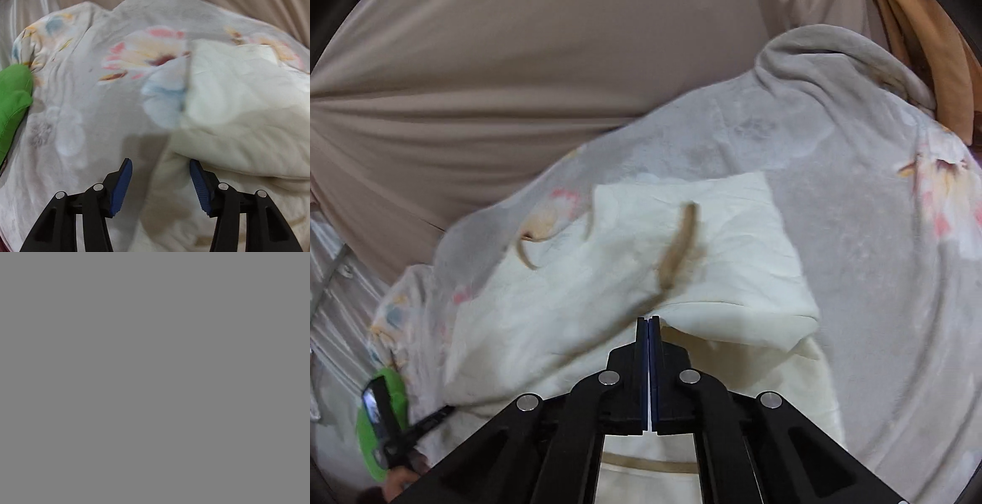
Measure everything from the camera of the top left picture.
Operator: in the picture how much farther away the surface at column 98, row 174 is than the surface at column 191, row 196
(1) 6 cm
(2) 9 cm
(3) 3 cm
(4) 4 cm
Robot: (3) 3 cm
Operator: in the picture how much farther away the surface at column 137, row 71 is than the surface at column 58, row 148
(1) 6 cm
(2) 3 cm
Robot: (1) 6 cm
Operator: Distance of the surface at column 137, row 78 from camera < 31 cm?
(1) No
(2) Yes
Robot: (2) Yes
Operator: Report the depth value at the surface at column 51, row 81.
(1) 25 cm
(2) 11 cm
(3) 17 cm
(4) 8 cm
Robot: (1) 25 cm
